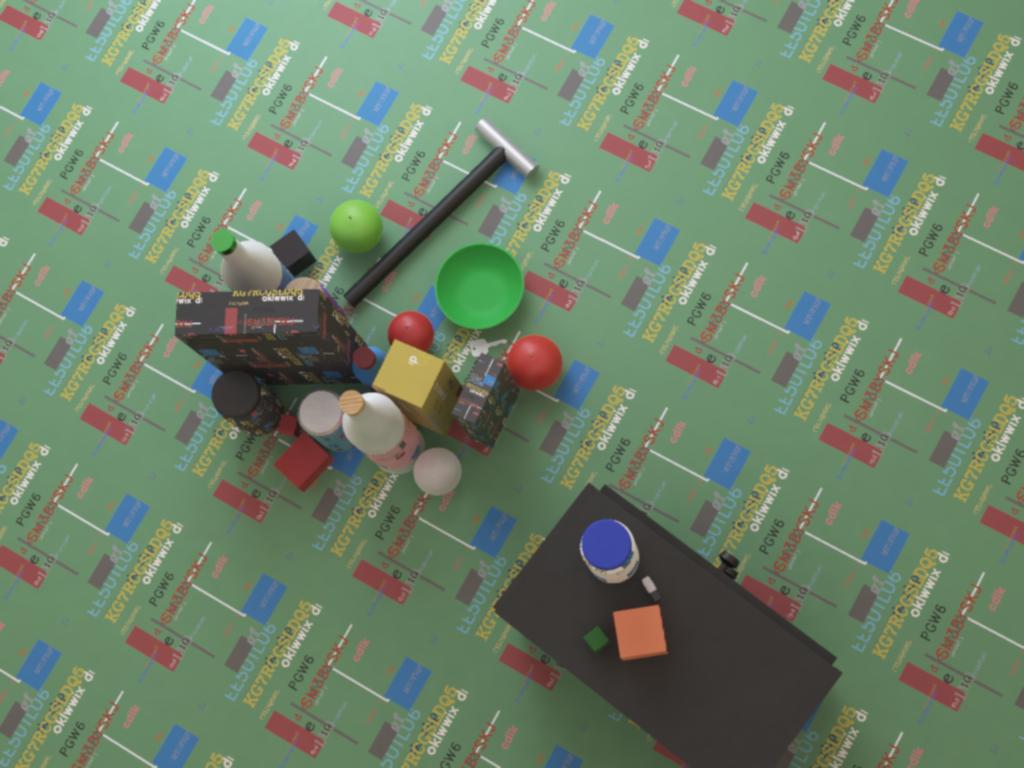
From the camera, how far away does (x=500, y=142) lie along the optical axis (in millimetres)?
2272

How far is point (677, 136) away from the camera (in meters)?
2.268

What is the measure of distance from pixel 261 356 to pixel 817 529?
79.1cm

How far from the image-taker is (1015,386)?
2122 mm

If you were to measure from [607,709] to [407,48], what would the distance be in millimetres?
1026

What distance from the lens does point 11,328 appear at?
91.81 inches

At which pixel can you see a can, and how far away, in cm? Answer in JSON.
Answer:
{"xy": [324, 419], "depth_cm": 210.9}

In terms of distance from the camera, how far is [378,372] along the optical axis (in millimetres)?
2048

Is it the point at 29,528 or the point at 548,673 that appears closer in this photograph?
the point at 548,673

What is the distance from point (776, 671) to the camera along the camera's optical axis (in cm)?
181.6

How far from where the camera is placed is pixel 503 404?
214.1 centimetres

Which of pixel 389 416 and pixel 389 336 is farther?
pixel 389 336

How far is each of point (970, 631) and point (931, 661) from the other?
6.6cm

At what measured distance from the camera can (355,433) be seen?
78.84 inches

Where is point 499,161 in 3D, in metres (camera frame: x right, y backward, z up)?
(-0.018, -2.272, 0.326)

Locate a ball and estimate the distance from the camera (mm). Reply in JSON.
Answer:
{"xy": [437, 471], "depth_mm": 2130}

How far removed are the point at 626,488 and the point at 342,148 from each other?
2.204 ft

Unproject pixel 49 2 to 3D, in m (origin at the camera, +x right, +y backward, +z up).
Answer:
(-0.732, -2.453, 0.604)
